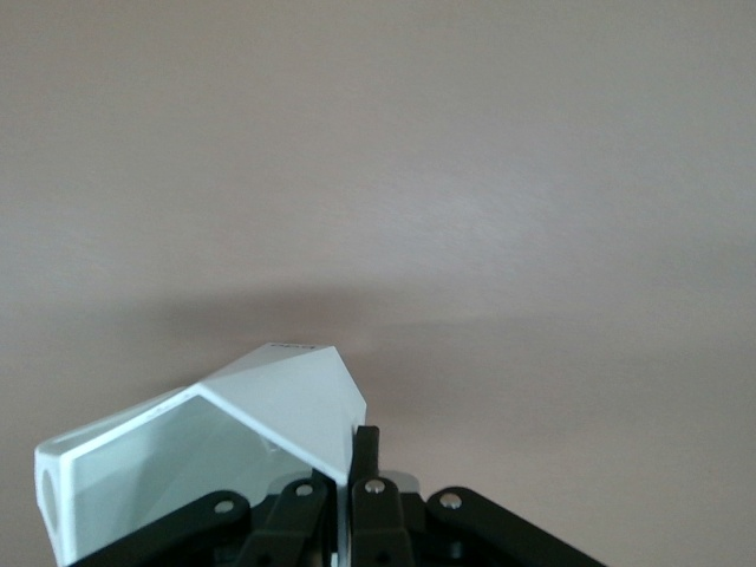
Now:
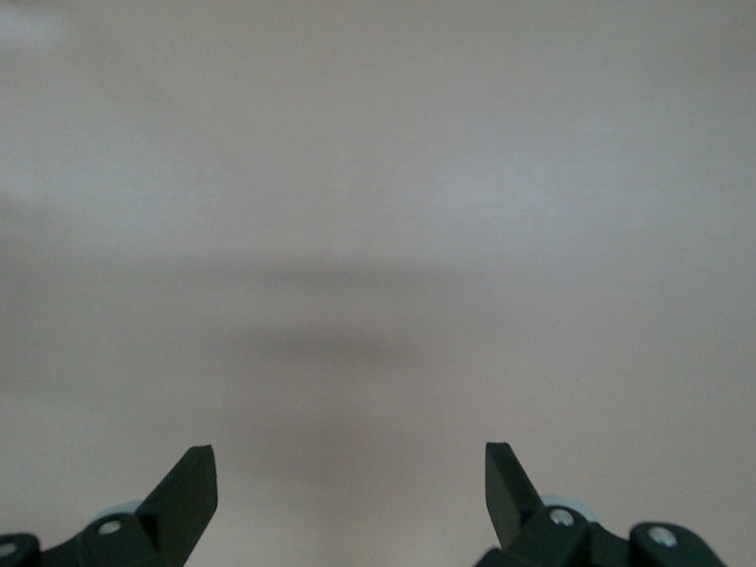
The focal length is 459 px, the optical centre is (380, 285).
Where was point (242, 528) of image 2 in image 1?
out of view
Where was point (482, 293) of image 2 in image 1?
[478, 399]
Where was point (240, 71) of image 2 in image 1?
out of view
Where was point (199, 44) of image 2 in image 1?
out of view
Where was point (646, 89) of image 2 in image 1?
out of view
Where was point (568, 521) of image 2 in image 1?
on the gripper
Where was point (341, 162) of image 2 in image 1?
[150, 175]
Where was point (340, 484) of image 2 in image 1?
out of view
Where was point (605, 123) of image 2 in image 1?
[662, 35]
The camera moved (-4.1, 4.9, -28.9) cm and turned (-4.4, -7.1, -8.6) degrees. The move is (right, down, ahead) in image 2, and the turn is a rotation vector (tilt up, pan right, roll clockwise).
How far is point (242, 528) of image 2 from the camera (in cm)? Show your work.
Same point in image 1: out of view, so can't triangulate
Estimated depth ≈ 65.1 cm
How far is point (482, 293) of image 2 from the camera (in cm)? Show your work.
Same point in image 1: (478, 399)
Lens distortion: small
Corrected for the turn = (478, 399) rotated by (4.4, 7.1, 8.6) degrees = (521, 383)
Parallax in y = 383 - 293 = 90 px
Pixels from centre = 383 - 285 = 98 px
Depth = (focal length · move down - pixels from centre · move ahead) / parallax = (459 · 4.9 - 98 · (-28.9)) / 90 = (2249.1 - (-2832.2)) / 90 = 5081.3 / 90 = 56.5 cm
